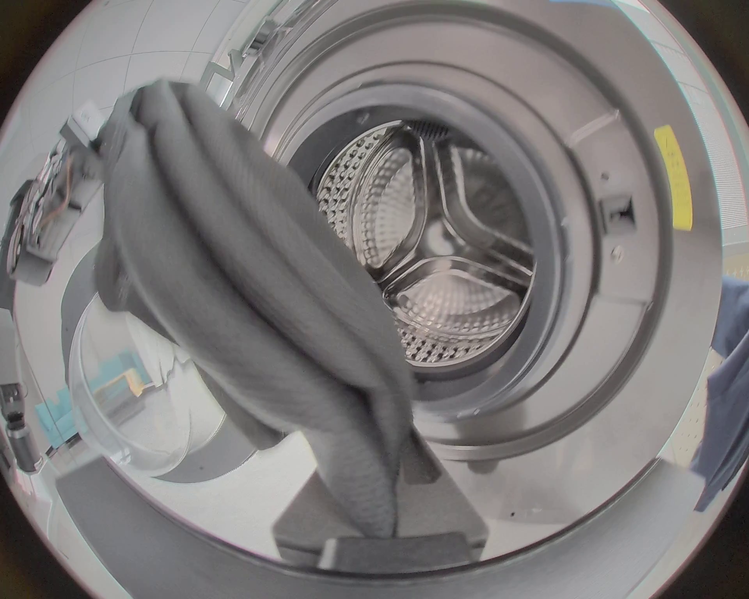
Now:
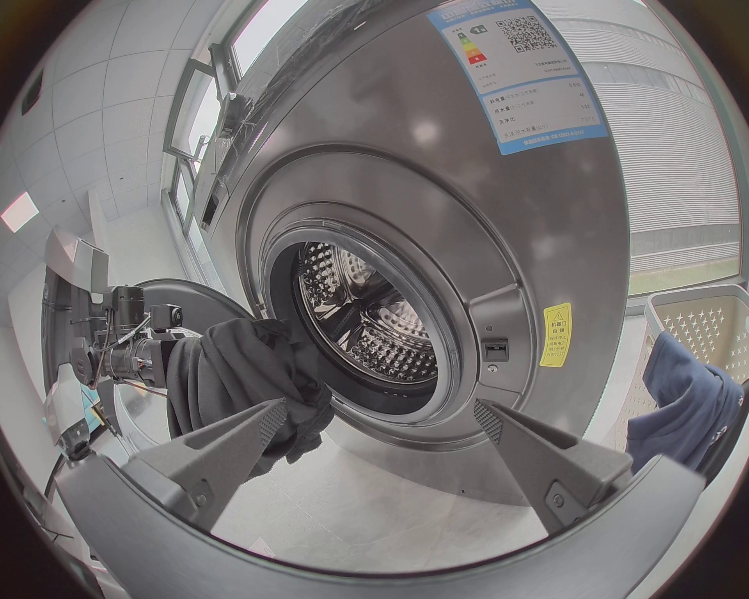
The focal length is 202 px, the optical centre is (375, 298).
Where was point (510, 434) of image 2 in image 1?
on the gripper
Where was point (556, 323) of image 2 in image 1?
moved
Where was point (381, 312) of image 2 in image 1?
[401, 298]
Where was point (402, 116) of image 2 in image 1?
out of view
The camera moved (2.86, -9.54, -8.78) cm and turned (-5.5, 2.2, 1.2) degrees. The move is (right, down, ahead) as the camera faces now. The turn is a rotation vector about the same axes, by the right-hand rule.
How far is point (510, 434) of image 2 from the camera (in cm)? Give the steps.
Match in image 1: it moves with the camera, so can't triangulate
Depth ≈ 6.3 cm
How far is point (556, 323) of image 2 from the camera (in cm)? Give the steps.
Match in image 1: it moved, so can't triangulate
Depth ≈ 10.6 cm
